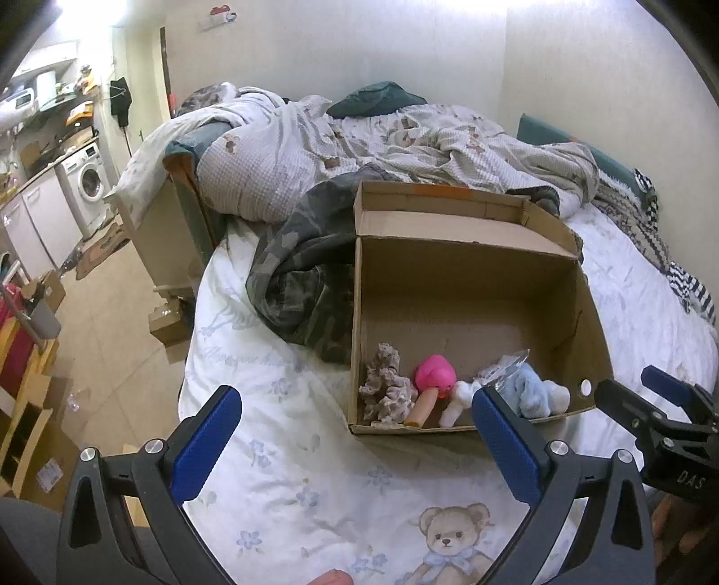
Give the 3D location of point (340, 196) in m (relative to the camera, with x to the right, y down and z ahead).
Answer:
(-0.026, -0.181, 0.434)

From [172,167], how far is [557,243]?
64.5 centimetres

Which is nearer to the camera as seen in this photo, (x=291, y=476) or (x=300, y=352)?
(x=291, y=476)

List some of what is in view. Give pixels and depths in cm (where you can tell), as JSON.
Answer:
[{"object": "open cardboard box", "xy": [467, 279], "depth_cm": 32.0}, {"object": "clear plastic wrapper", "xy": [503, 366]}, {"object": "camouflage garment", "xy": [301, 270], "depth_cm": 36.0}, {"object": "beige scrunchie", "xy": [386, 382], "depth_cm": 26.7}, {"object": "pink mushroom toy", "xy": [433, 375], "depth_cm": 26.7}, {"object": "dark green cloth", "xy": [377, 99], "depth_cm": 111.6}]

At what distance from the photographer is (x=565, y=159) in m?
0.632

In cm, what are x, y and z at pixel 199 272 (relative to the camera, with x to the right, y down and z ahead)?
(-51.1, -11.0, 79.5)

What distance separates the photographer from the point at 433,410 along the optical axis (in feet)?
0.899

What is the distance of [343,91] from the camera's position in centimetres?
123.5

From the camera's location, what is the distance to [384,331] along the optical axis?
0.333 metres

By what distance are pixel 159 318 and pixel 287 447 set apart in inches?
34.25

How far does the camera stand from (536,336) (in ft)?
1.064

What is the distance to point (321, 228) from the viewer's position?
41.4 centimetres

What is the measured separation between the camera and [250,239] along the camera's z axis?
49.3 cm

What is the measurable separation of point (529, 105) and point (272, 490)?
1957 mm

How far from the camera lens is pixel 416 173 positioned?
568 millimetres

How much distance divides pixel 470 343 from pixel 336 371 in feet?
0.552

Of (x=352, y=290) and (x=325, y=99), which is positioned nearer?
(x=352, y=290)

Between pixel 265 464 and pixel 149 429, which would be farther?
pixel 149 429
